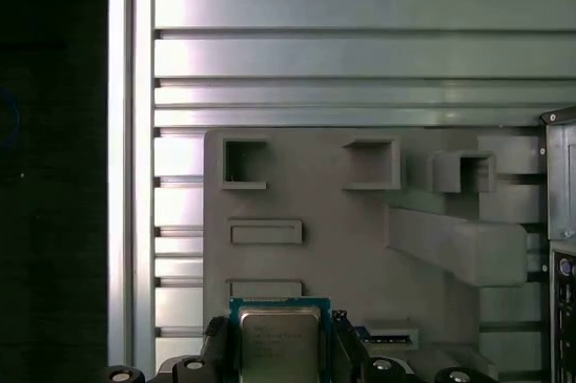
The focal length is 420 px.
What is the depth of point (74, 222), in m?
1.186
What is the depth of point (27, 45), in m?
1.179
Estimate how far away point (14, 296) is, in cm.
117.0
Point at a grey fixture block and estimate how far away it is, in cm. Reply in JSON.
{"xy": [482, 254], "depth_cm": 18.7}
